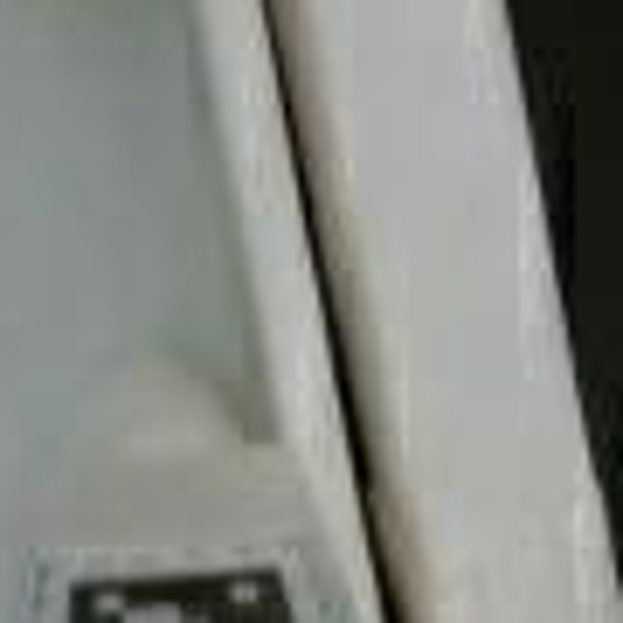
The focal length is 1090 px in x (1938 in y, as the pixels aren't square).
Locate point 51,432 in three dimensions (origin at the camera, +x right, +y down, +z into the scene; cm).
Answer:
(-3.6, 0.9, 14.7)

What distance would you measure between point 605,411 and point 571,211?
0.017 meters

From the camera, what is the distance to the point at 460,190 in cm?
12.7

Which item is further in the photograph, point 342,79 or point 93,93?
point 93,93

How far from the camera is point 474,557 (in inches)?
5.19

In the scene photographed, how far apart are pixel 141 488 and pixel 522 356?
0.045 meters

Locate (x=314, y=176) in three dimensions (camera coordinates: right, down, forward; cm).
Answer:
(0.0, -0.9, 12.6)

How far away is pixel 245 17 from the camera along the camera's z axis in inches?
4.75

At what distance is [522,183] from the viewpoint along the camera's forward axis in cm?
12.8

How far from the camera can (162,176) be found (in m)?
0.147

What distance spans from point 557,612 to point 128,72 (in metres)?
0.066

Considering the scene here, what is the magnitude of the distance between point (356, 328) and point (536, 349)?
0.067ft

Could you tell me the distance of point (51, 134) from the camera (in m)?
0.143

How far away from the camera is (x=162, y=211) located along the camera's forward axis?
0.483ft

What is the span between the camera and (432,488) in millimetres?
130

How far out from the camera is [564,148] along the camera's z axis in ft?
0.518

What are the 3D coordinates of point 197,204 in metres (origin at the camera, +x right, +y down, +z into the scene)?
(-0.015, -0.008, 0.148)

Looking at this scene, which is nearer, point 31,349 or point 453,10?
point 453,10

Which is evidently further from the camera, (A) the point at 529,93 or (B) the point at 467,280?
(A) the point at 529,93

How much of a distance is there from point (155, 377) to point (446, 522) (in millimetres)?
39

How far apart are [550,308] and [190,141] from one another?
48 millimetres
